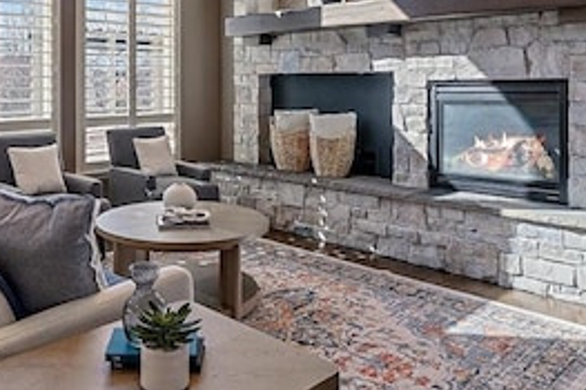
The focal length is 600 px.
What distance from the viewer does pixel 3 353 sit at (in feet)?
5.50

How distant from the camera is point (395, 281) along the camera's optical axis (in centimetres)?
431

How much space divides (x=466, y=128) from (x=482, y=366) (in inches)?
87.6

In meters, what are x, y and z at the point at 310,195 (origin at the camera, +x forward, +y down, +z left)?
(5.34, -0.03, -0.12)

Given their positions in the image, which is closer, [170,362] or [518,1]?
[170,362]

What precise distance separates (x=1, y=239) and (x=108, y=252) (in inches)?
115

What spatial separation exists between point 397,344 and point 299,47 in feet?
10.6

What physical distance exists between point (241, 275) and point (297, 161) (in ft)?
6.70

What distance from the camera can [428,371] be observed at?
10.3 feet

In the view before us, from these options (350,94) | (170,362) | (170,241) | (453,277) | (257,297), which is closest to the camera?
(170,362)

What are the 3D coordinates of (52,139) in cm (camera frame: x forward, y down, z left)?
(483, -46, 202)

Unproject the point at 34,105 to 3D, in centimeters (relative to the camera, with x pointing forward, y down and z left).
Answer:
(503, -78, 229)

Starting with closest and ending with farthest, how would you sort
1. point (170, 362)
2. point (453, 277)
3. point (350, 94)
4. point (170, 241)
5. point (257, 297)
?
point (170, 362) < point (170, 241) < point (257, 297) < point (453, 277) < point (350, 94)

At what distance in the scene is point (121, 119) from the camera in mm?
5756

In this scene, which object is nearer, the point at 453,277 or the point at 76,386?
the point at 76,386

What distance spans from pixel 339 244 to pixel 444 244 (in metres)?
0.88

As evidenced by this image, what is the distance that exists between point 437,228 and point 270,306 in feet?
4.95

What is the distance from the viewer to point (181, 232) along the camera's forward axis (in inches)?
132

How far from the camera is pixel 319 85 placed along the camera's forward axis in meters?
5.87

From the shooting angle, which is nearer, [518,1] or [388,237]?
[518,1]

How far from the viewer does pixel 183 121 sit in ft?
20.9

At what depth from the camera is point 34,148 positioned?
4.62m

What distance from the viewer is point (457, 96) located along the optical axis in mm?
4926
